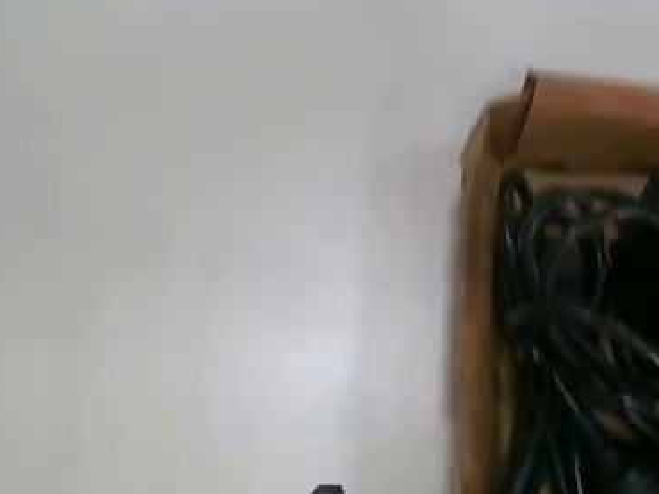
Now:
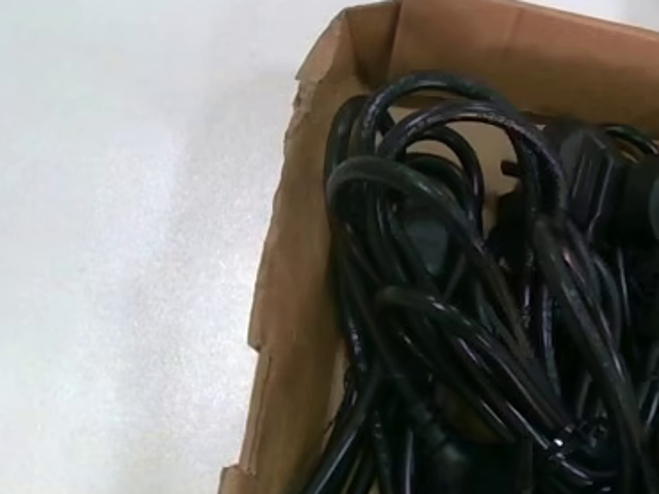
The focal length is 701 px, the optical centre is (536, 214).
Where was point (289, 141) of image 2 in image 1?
[461, 216]
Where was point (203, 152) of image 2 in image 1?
[375, 222]
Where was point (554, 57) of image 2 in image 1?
[651, 124]
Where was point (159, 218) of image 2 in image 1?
[349, 278]
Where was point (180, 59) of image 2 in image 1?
[346, 146]
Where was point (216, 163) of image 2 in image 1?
[386, 230]
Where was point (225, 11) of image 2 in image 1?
[374, 103]
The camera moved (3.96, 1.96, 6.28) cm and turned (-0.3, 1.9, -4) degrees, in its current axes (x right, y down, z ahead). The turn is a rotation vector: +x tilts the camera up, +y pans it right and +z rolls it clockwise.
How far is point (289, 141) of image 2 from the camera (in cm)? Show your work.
In image 1: (461, 216)
Lens distortion: small
Corrected for the turn = (461, 216) rotated by (0.3, -1.9, 4) degrees = (438, 206)
Parallax in x = 438 - 289 = 149 px
Pixels from centre = 438 - 536 = -98 px
Depth = (focal length · move right - pixels from centre · move ahead) / parallax = (701 · 3.96 - (-98) · 6.28) / 149 = (2775.96 - (-615.44)) / 149 = 3391.4 / 149 = 22.8 cm
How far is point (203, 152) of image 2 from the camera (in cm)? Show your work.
In image 1: (375, 222)
Lens distortion: small
Corrected for the turn = (375, 222) rotated by (0.3, -1.9, 4) degrees = (350, 206)
Parallax in x = 350 - 203 = 147 px
Pixels from centre = 350 - 536 = -186 px
Depth = (focal length · move right - pixels from centre · move ahead) / parallax = (701 · 3.96 - (-186) · 6.28) / 147 = (2775.96 - (-1168.08)) / 147 = 3944.04 / 147 = 26.8 cm
